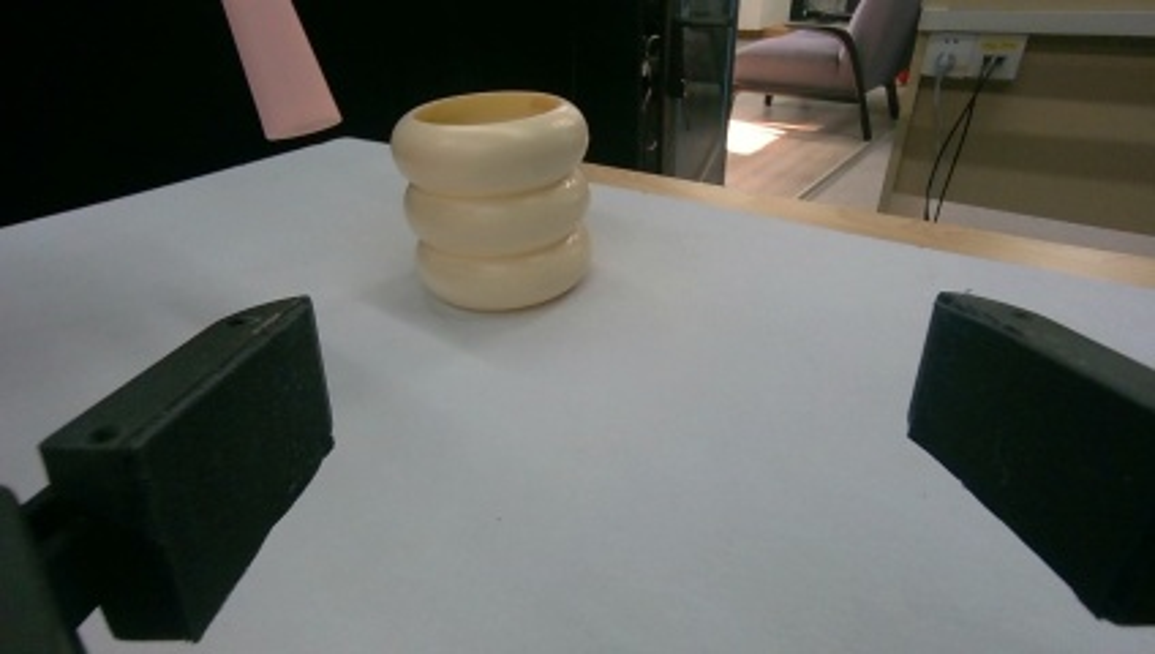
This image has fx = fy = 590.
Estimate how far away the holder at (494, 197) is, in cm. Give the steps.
Physical span ≈ 9.6 cm
Edges: (405, 202), (588, 198)
Span in pixels = √((588 − 405)² + (202 − 198)²) = 183 px
Distance from the camera = focal length × physical span ÷ span in pixels = 590 × 9.6 ÷ 183 = 31.0 cm
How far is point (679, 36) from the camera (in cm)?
151.8
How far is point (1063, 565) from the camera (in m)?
0.069
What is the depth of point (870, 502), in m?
0.202
